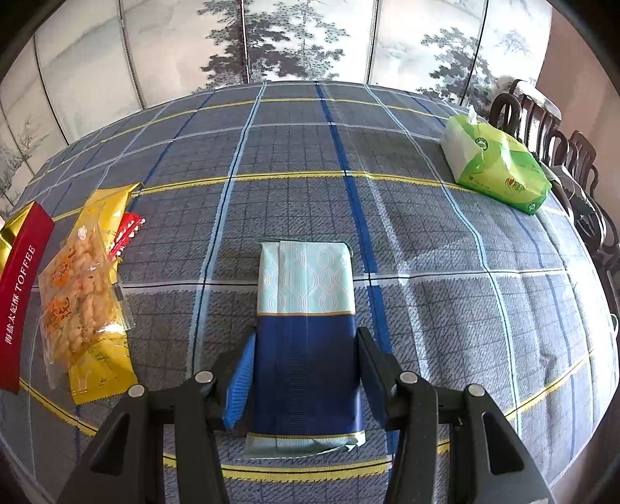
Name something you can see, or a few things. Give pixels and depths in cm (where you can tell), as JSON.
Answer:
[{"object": "red toffee box", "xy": [21, 287]}, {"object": "small red packet", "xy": [128, 229], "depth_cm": 15.7}, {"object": "green tissue pack", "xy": [500, 167]}]

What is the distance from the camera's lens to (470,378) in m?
0.11

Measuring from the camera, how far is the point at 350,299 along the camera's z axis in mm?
120

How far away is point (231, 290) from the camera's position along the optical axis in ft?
0.46

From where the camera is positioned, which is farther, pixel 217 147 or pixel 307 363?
pixel 217 147

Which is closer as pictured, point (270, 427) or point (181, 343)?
point (270, 427)

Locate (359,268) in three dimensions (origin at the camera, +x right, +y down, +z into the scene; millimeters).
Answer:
(34, 0, 148)

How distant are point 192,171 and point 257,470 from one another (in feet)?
0.81

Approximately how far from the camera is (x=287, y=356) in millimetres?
103

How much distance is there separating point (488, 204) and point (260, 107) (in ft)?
1.08

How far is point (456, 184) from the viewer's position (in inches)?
8.06

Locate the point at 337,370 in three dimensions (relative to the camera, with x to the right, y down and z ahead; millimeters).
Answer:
(14, 45, 98)

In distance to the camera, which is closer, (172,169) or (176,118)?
(172,169)

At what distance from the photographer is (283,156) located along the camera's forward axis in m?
0.21

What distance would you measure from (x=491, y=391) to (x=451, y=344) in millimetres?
47

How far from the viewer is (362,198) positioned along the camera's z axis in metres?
0.18

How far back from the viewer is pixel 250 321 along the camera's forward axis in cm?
13.0

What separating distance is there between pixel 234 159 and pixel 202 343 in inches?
6.94
